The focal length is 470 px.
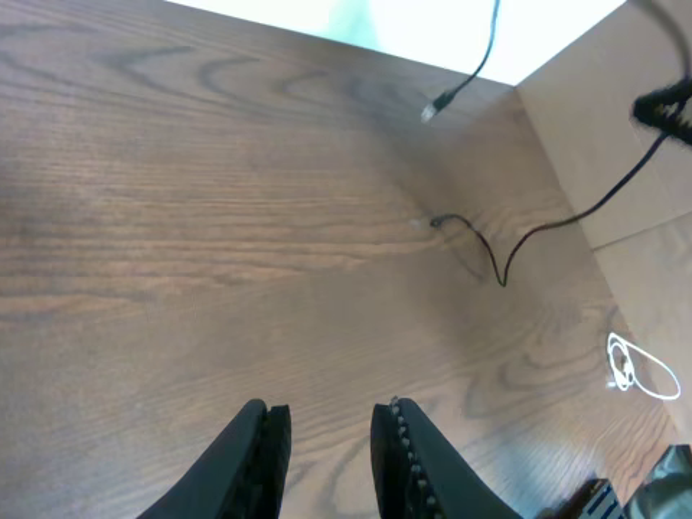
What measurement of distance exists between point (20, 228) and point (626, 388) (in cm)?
95.7

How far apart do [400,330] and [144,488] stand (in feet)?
1.053

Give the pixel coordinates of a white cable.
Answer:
[640,366]

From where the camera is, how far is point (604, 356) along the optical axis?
0.861 meters

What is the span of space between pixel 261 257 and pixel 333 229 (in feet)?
0.363

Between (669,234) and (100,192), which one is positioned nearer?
(100,192)

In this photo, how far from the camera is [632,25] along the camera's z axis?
89.4 cm

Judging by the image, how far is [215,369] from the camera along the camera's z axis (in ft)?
1.342

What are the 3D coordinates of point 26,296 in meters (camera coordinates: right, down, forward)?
(-0.239, 0.027, 0.340)

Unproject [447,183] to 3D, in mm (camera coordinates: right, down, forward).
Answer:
(161, -120, 749)

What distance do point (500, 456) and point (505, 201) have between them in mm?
443

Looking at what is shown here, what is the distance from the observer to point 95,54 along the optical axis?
1.478ft

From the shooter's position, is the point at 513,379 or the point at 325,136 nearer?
the point at 325,136

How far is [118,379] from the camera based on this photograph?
0.358 meters

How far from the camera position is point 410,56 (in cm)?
82.5

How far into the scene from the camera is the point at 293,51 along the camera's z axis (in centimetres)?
63.8

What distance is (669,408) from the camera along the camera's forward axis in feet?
3.051

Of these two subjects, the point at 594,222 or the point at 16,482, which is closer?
the point at 16,482
